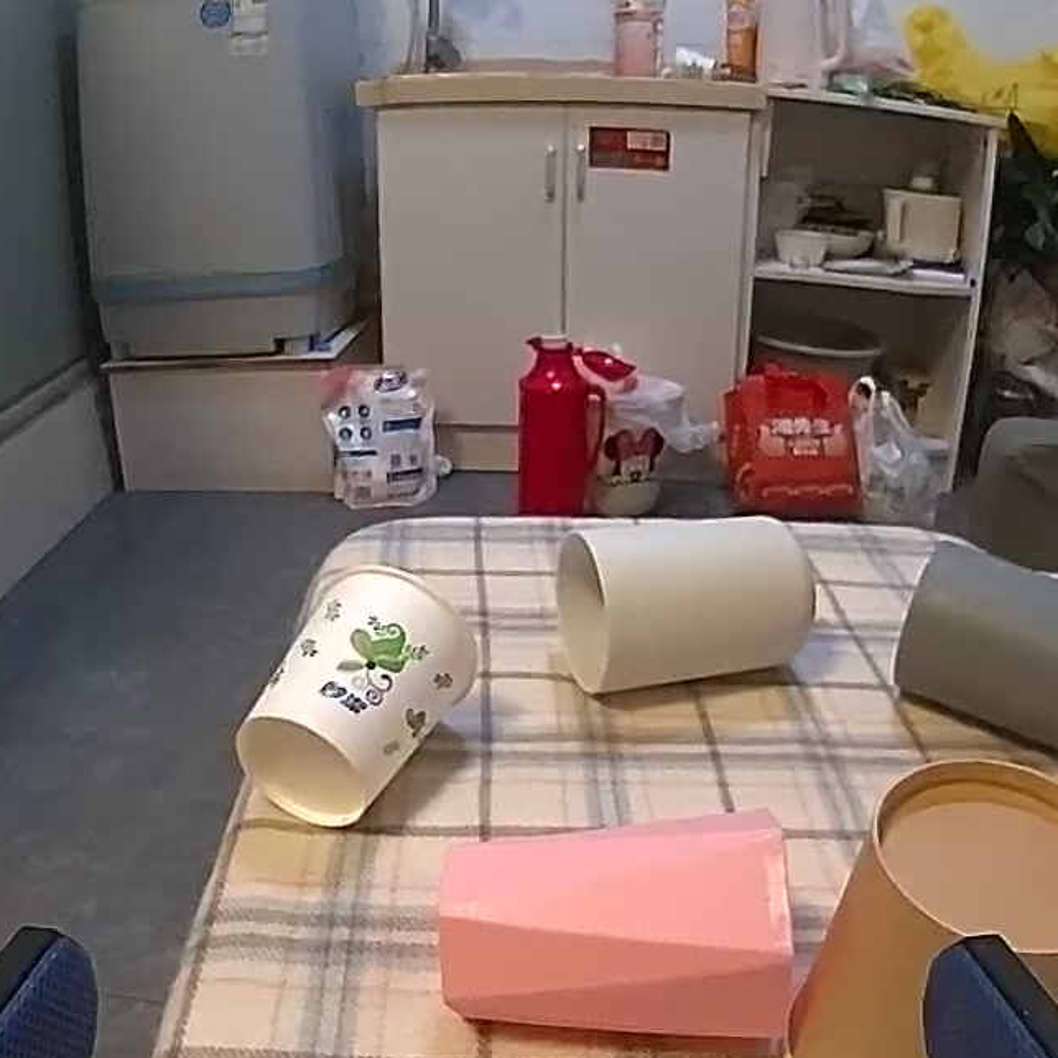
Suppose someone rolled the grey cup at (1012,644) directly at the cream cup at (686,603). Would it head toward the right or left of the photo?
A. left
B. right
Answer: A. left
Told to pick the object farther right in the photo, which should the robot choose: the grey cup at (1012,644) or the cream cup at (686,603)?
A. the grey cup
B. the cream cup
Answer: A. the grey cup
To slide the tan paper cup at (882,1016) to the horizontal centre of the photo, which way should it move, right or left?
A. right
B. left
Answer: B. left
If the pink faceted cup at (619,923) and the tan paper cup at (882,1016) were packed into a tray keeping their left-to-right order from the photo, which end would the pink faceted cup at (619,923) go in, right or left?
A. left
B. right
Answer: A. left
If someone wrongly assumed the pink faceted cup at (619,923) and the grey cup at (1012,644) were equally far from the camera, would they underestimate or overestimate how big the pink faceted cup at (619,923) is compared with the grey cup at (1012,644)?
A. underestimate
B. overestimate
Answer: B. overestimate
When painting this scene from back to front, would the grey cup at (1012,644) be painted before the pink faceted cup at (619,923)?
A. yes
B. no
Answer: A. yes
